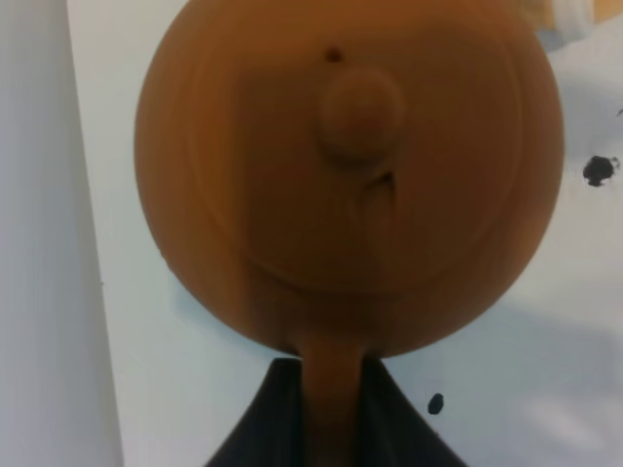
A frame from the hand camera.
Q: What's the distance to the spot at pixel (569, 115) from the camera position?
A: It's 20.4 centimetres away.
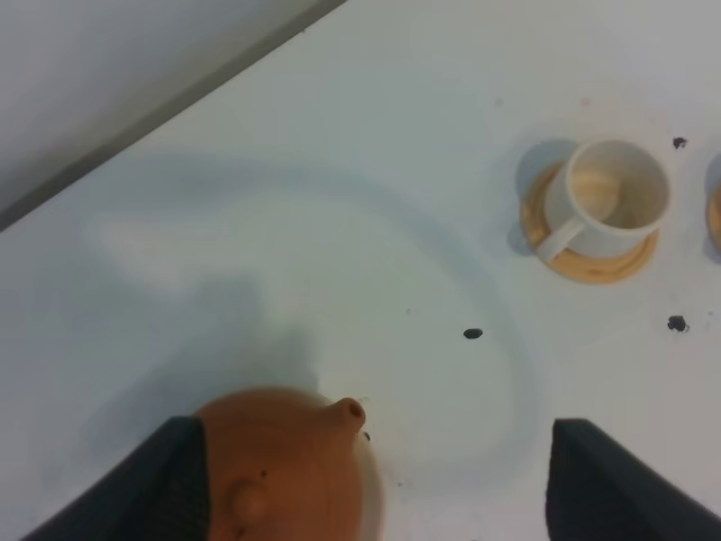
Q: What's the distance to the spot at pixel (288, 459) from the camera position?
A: It's 27.0 centimetres away.
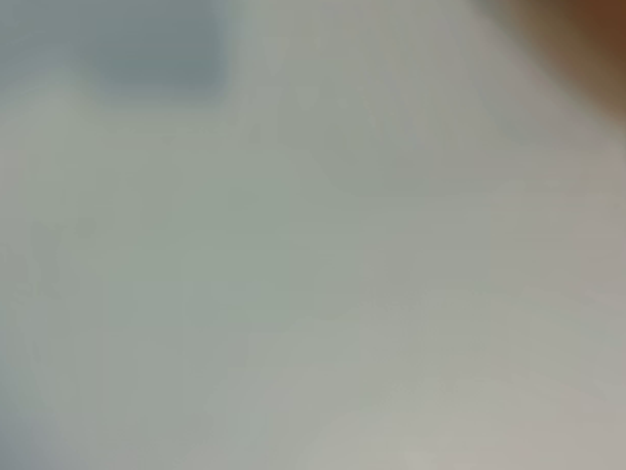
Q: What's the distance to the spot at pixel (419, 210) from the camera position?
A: It's 22.8 centimetres away.
